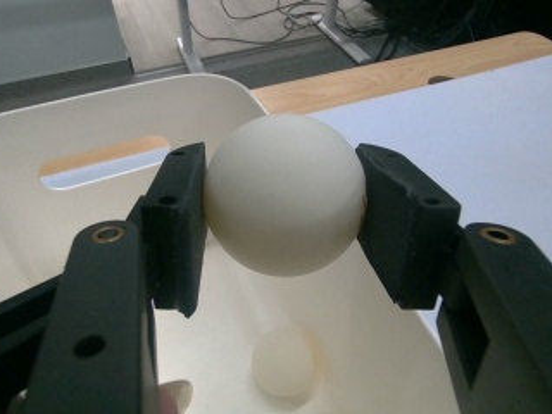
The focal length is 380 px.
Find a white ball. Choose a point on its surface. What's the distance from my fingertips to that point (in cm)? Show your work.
Where the fingertips would meet: at (273, 190), depth ≈ 10.8 cm
White ball: at (283, 357), depth ≈ 24.4 cm
Ahead = object depth − fingertip depth = 24.4 − 10.8 = 13.6 cm
Right of the fingertips ≈ 1.3 cm
Down from the fingertips ≈ 10.3 cm
Total distance = √(ahead² + right² + down²) = √(13.6² + 1.3² + 10.3²) = 17.1 cm
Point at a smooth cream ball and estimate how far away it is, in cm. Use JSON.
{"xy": [283, 185], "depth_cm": 9.2}
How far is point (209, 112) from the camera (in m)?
0.237
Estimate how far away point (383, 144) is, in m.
0.412
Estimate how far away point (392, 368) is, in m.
0.153
